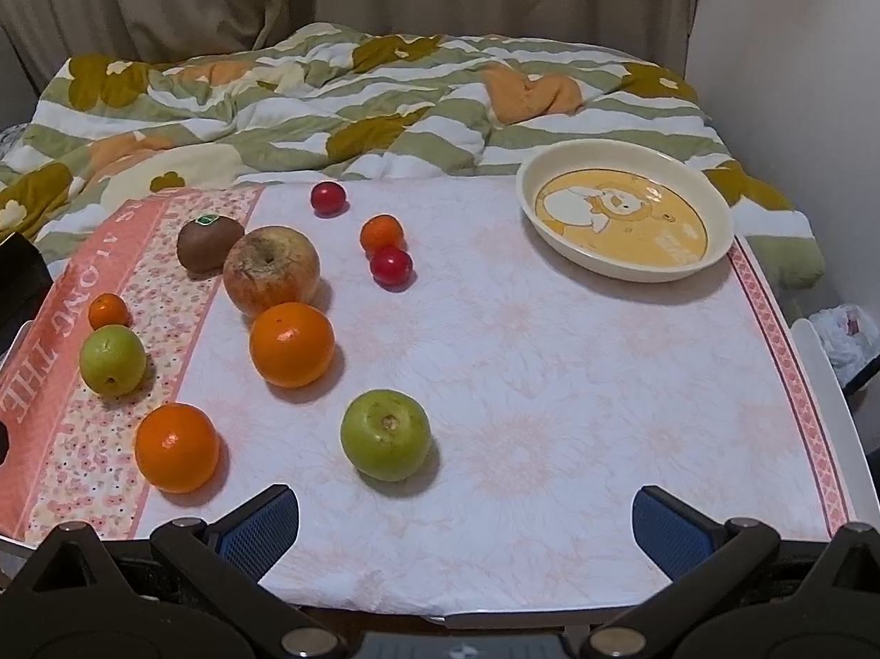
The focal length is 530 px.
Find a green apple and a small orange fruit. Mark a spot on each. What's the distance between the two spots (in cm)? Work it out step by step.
Green apple: at (385, 430), depth ≈ 28.1 cm
Small orange fruit: at (381, 230), depth ≈ 40.7 cm
Gap in the image plane ≈ 14.5 cm
Depth gap = 40.7 − 28.1 = 12.6 cm
Total distance = √(gap in the image plane² + depth gap²) = √(14.5² + 12.6²) = 19.2 cm
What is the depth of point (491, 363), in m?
0.36
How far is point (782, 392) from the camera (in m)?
0.34
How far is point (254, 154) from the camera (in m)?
0.84
